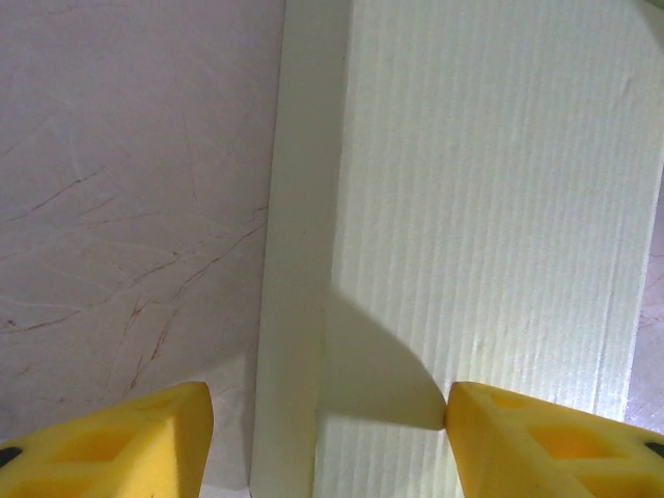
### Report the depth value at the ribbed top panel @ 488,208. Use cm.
9.0 cm

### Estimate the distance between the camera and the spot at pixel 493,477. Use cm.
7.0 cm

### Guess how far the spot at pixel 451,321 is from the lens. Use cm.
8.9 cm

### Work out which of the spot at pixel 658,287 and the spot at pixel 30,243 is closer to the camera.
the spot at pixel 30,243

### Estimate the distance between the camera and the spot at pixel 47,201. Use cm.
8.9 cm

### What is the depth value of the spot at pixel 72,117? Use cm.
8.9 cm

